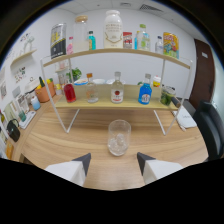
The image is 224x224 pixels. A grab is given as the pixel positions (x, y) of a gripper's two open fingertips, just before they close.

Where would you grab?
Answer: [[105, 133], [133, 135]]

